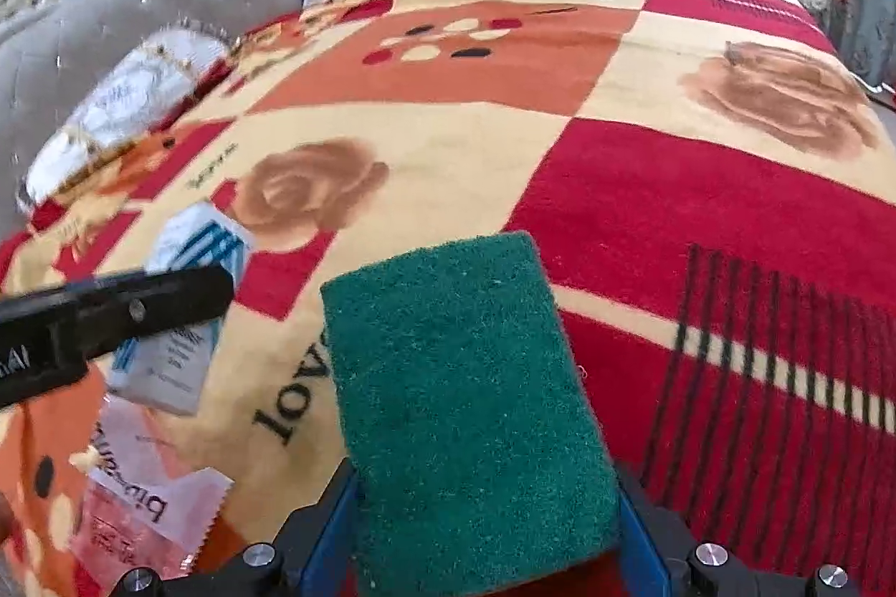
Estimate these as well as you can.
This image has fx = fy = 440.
The green sponge near (466,420) — how wide is it in reality? Measure in m. Answer: 0.06 metres.
Estimate the camera's range to the pink wrapper near (143,520). Measure in m. Answer: 0.11 metres.
Could you tell me how far apart the pink wrapper near (143,520) and the green sponge near (466,420) really are? Measure in m. Answer: 0.12 metres.
